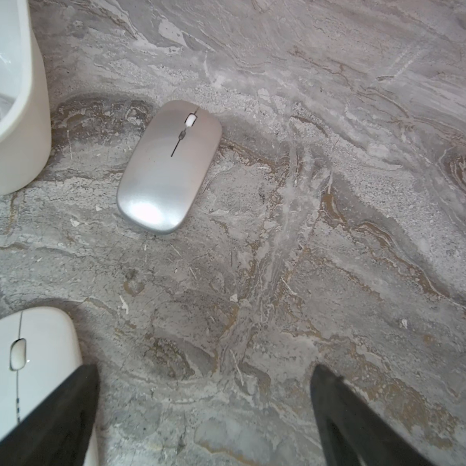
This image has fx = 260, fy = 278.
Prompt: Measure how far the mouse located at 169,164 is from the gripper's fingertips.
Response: ~143 mm

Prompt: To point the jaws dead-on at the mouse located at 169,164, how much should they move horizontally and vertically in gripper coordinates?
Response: left by 28 mm / up by 41 mm

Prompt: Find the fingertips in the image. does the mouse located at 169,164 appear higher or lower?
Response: higher

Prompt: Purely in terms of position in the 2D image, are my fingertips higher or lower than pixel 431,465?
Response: higher

